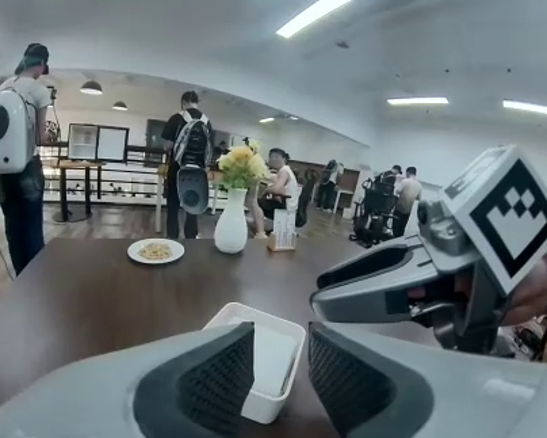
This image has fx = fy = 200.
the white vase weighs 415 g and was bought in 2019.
Find the depth of the surface at (333, 247). [cm] Round it.

85

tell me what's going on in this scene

a dark table in a big, bright room has a few things set out on it, with robot-style grippers reaching in from the front and the right. several people are standing or sitting around in the background, some of them wearing packs on their backs.

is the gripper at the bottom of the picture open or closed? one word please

open

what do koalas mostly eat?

eucalyptus leaves

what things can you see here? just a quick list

table, flowers, vase, plate, white container, grippers, people, ceiling lights

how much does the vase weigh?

the vase weighs 415 g.

